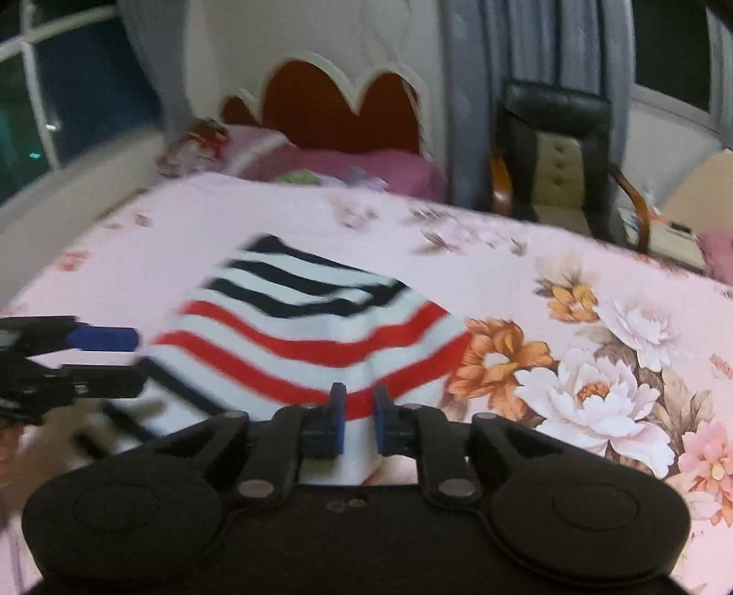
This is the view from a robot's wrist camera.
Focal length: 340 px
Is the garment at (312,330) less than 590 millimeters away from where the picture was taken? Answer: yes
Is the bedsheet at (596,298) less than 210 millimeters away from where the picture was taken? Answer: no
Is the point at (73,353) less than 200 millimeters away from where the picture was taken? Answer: no
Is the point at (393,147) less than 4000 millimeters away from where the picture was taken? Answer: yes
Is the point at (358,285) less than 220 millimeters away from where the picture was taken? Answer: no
